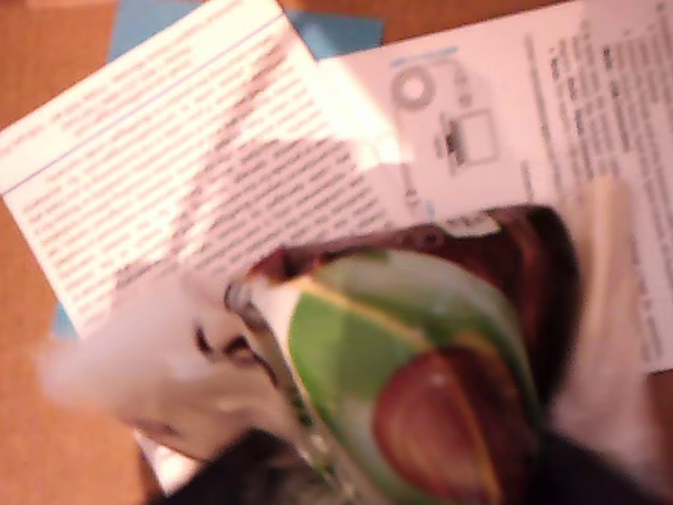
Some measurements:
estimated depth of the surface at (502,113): 0.15 meters
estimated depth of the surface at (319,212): 0.15 meters
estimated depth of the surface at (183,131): 0.15 meters
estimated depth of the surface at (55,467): 0.14 meters
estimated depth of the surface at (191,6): 0.16 meters
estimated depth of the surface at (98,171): 0.15 meters
